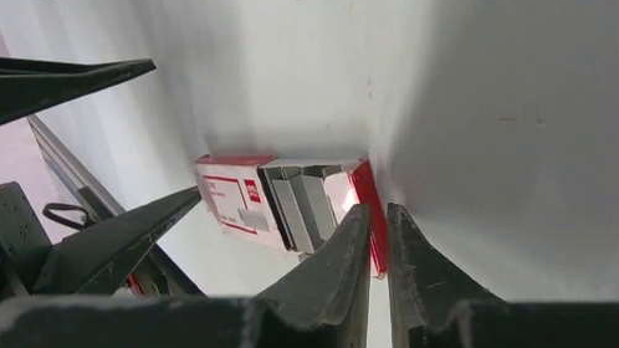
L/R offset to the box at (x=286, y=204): left: 4 cm
